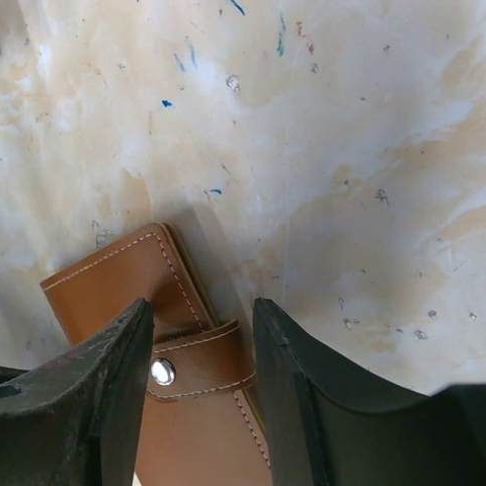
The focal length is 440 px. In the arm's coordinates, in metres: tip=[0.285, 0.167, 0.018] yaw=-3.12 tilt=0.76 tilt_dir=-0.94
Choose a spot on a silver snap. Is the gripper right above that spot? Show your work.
Silver snap: at (161, 367)
Where the gripper would land: (207, 304)
Gap right in the image ≈ -0.015 m
Gap up in the image ≈ -0.025 m
Image right, in the arm's axes = (cos(yaw), sin(yaw)) = (cos(-3.12), sin(-3.12)) = (-1.000, -0.022)
Image up, in the arm's axes = (-sin(yaw), cos(yaw)) = (0.022, -1.000)
Move = gap right × image right + gap up × image up = -0.015 × (-1.000, -0.022) + (-0.025) × (0.022, -1.000) = (0.014, 0.025) m
Goal = tip + move = (0.285, 0.167) + (0.014, 0.025) = (0.299, 0.192) m
Length of the move = √(0.014² + 0.025²) = 0.029 m
Lined up (within 0.02 m)? 0.029 ≥ 0.02, so no
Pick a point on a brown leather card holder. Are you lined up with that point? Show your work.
Brown leather card holder: at (203, 448)
Where the gripper would land: (207, 304)
Gap right in the image ≈ -0.002 m
Gap up in the image ≈ -0.059 m
Image right, in the arm's axes = (cos(yaw), sin(yaw)) = (cos(-3.12), sin(-3.12)) = (-1.000, -0.022)
Image up, in the arm's axes = (-sin(yaw), cos(yaw)) = (0.022, -1.000)
Move = gap right × image right + gap up × image up = -0.002 × (-1.000, -0.022) + (-0.059) × (0.022, -1.000) = (0.001, 0.059) m
Goal = tip + move = (0.285, 0.167) + (0.001, 0.059) = (0.286, 0.226) m
Length of the move = √(0.001² + 0.059²) = 0.059 m
Lined up (within 0.02 m)? 0.059 ≥ 0.02, so no
